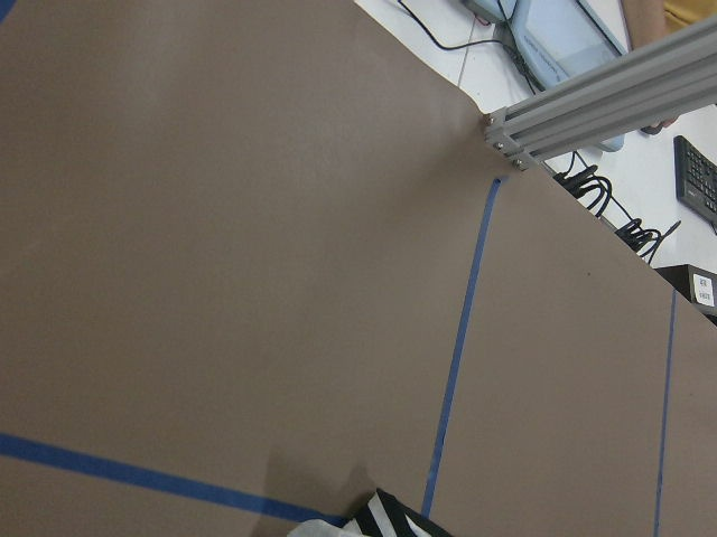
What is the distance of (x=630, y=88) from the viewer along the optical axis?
42.0cm

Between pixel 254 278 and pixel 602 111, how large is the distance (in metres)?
0.32

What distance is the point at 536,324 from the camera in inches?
21.01

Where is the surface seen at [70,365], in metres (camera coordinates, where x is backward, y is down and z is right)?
(-0.279, 0.050, -0.155)

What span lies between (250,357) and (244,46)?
220 millimetres

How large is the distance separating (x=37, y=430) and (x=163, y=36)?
0.812 feet

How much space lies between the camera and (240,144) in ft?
1.18

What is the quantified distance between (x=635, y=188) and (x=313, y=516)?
846 mm

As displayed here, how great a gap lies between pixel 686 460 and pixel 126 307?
2.422 feet

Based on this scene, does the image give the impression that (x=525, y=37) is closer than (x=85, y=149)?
No

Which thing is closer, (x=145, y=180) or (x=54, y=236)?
(x=54, y=236)

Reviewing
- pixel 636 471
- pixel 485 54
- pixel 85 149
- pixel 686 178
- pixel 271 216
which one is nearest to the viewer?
pixel 85 149

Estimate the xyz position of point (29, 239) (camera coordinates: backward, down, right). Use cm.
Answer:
(-27.6, -1.7, -17.5)

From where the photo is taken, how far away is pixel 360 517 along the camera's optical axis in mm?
372

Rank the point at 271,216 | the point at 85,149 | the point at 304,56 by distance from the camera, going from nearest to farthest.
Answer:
the point at 85,149
the point at 271,216
the point at 304,56

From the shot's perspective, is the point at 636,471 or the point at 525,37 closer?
the point at 636,471

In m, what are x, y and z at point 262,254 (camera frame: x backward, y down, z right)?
(-0.357, -0.012, -0.066)

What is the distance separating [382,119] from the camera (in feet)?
1.46

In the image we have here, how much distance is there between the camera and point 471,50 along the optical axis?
0.71 metres

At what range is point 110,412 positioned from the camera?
28.7 cm

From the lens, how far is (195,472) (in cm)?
30.8

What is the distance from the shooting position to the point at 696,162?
43.53 inches

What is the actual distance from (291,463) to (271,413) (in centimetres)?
3.8
